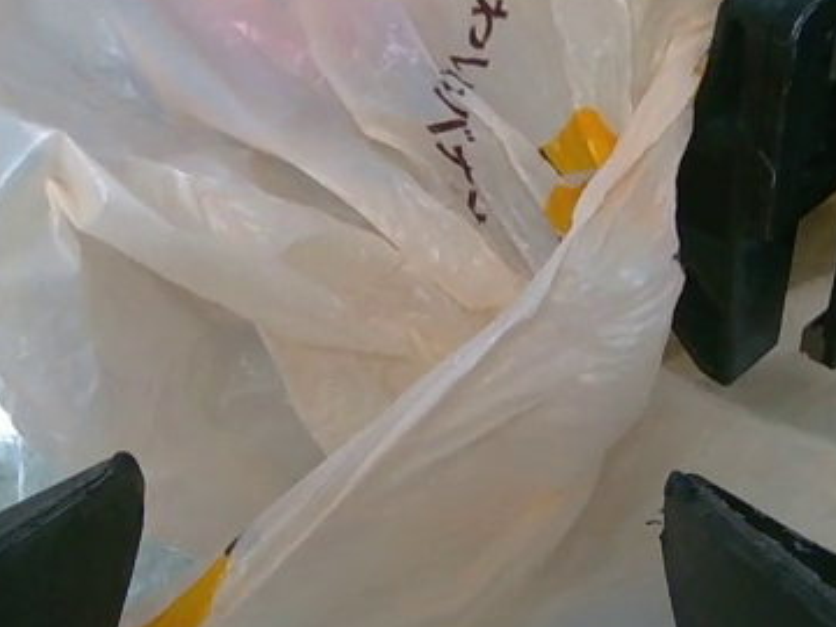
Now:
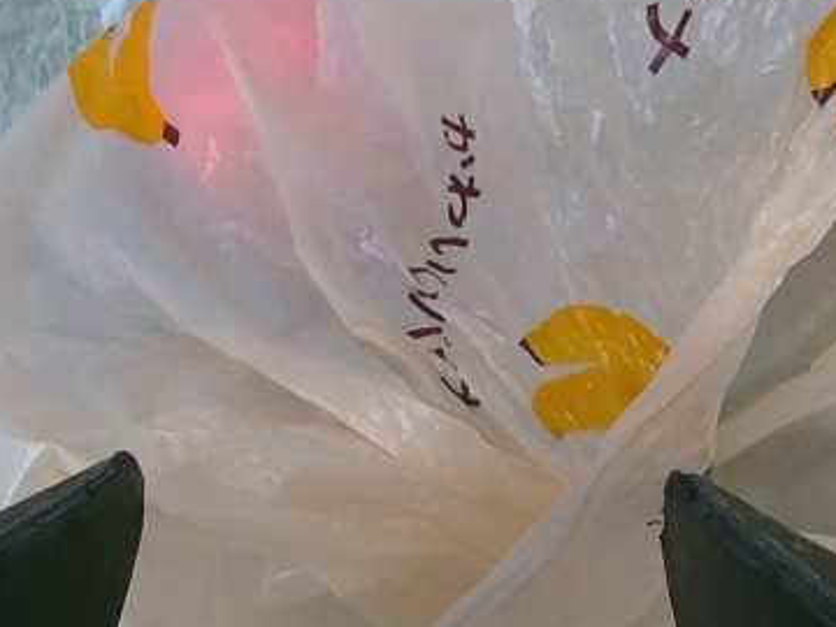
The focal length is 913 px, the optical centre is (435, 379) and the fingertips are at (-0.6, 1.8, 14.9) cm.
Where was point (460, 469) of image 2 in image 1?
[463, 273]
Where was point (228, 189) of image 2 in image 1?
out of view
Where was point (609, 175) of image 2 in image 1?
[637, 12]
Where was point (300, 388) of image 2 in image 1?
[308, 167]
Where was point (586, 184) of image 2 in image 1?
[614, 19]
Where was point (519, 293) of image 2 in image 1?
[532, 119]
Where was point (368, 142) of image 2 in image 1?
out of view
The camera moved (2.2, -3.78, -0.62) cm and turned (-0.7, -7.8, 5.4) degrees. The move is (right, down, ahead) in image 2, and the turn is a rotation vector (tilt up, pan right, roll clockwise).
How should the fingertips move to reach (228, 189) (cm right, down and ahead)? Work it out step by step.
Same point in image 1: out of view, so can't triangulate
Depth ~ 19.7 cm
Right of the camera = (x - centre x) * depth / focal length = (228 - 435) * 19.7 / 913 = -4.5 cm
Down from the camera = (y - centre y) * depth / focal length = (189 - 379) * 19.7 / 913 = -4.1 cm
From the fingertips = (right, down, depth) - fingertips = (-4.5, -4.1, 19.7) - (-0.6, 1.8, 14.9) = (-3.9, -5.9, 4.8) cm
Between the fingers? no
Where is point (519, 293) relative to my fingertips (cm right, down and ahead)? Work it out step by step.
Same point in image 1: (532, 119)
Lens distortion: small
With the camera's turn undone = (532, 119) rotated by (0.7, 7.8, -5.4) degrees = (634, 87)
Disparity in y = 87 - 293 = -206 px
Pixels from centre = 87 - 379 = -292 px
Depth = (focal length * move down - pixels from centre * move ahead) / disparity = (913 * (-3.78) - (-292) * (-0.62)) / (-206) = (-3451.14 - 181.04) / (-206) = -3632.18 / (-206) = 17.6 cm
Right of the camera = (x - centre x) * depth / focal length = (519 - 435) * 17.6 / 913 = 1.6 cm
Down from the camera = (y - centre y) * depth / focal length = (293 - 379) * 17.6 / 913 = -1.7 cm
From the fingertips = (right, down, depth) - fingertips = (1.6, -1.7, 17.6) - (-0.6, 1.8, 14.9) = (2.2, -3.5, 2.7) cm
Between the fingers? no
